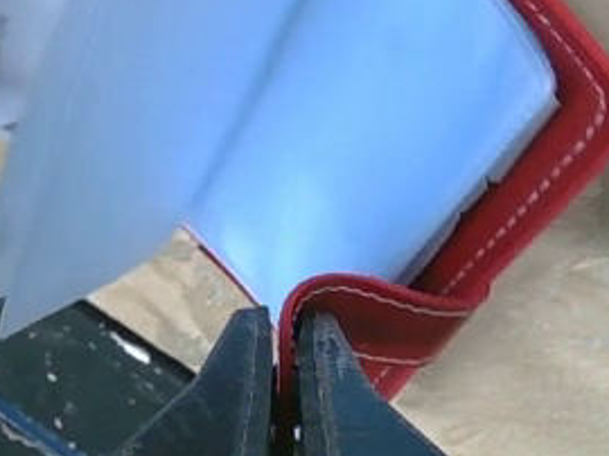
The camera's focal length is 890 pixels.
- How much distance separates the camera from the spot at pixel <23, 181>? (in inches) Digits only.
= 5.9
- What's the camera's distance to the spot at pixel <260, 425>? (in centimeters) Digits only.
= 9.5
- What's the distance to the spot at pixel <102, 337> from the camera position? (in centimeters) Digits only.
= 24.4
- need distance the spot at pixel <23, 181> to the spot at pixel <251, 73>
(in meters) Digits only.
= 0.047
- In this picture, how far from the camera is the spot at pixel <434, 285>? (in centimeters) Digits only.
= 16.6
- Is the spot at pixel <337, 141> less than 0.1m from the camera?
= no
